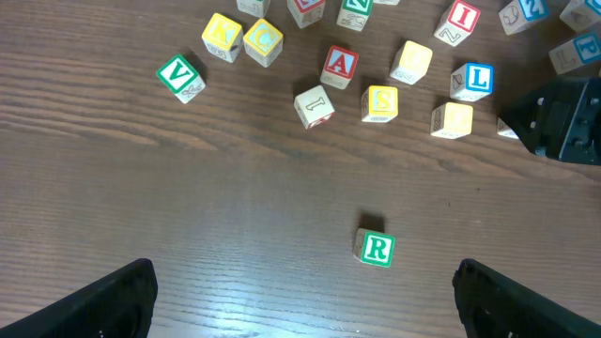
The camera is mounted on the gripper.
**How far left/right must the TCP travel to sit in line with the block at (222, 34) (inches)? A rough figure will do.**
3 in left

